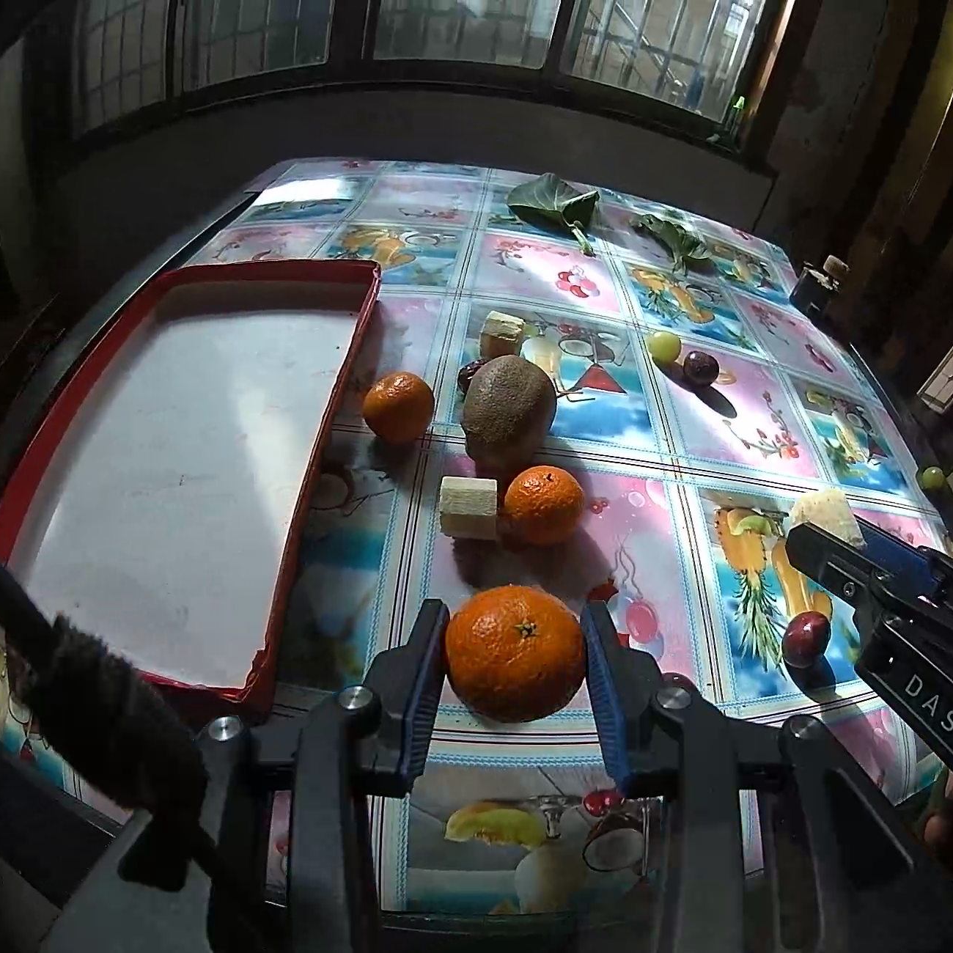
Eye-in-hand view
object width the large orange at (513, 646) (m) = 0.035
which nearer the large orange at (513, 646) vs the kiwi = large orange
the kiwi at (509, 408) → the large orange at (513, 646) length (m) = 0.129
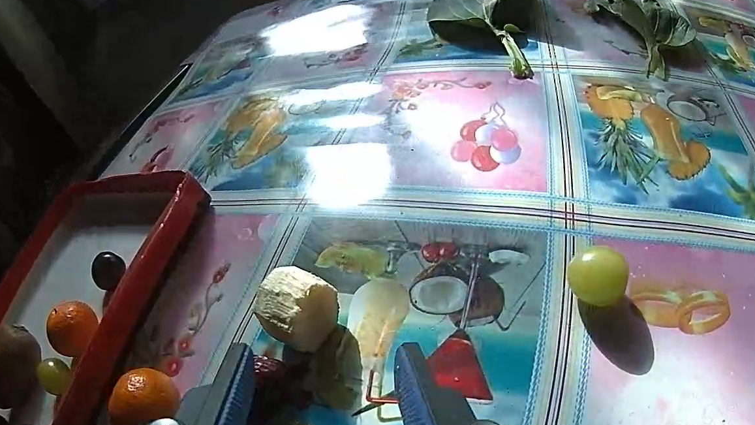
object width the pale fruit chunk at (295, 305) (m) = 0.035
which nearer the orange at (143, 396) vs the red-rimmed white tray = orange
the red-rimmed white tray at (139, 217) → the pale fruit chunk at (295, 305) length (m) = 0.193
